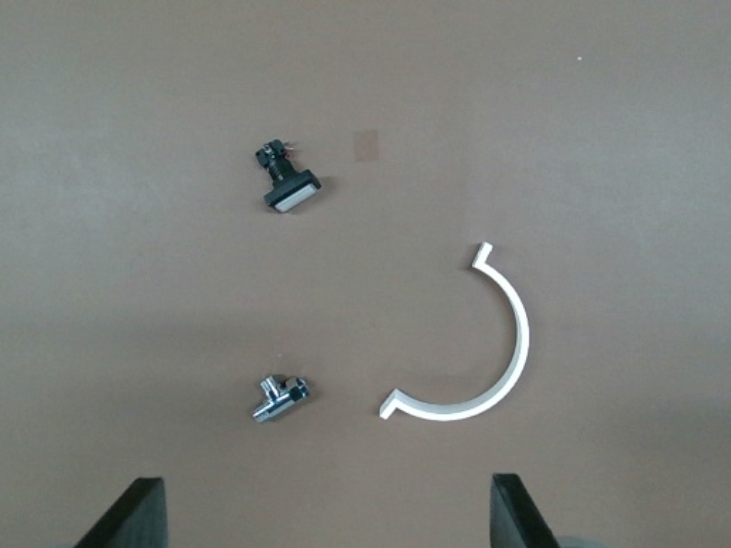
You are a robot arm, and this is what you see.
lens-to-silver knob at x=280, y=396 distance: 537 millimetres
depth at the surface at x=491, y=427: 540 millimetres
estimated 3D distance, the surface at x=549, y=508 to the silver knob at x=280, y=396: 288 millimetres
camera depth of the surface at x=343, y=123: 535 millimetres
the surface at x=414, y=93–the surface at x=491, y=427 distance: 333 millimetres
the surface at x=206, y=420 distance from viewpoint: 564 millimetres
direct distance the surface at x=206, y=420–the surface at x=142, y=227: 208 millimetres
